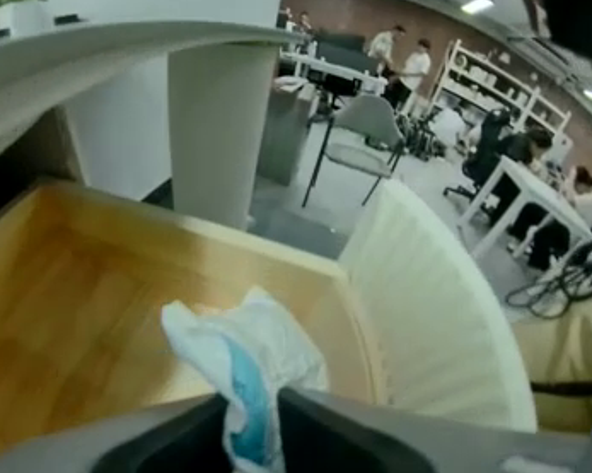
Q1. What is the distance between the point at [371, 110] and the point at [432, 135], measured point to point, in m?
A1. 1.770 metres

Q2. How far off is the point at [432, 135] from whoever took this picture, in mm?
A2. 2918 millimetres

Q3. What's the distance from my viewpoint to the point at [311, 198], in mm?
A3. 1847 millimetres

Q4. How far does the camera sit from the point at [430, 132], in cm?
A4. 292.2 centimetres

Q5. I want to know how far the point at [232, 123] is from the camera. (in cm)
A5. 61.6 centimetres

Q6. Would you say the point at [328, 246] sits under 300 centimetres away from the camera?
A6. yes

